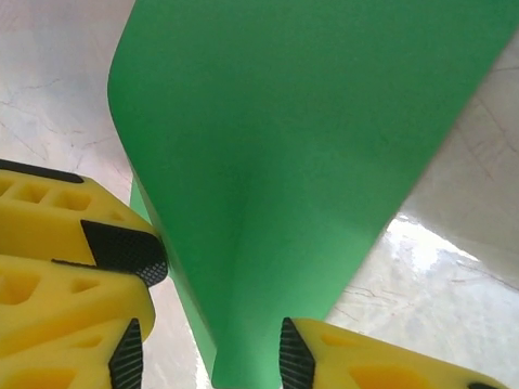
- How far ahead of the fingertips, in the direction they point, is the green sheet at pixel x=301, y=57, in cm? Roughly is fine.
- Roughly 5 centimetres ahead of the tips.
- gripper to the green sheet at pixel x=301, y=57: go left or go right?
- It's right for the green sheet at pixel x=301, y=57.
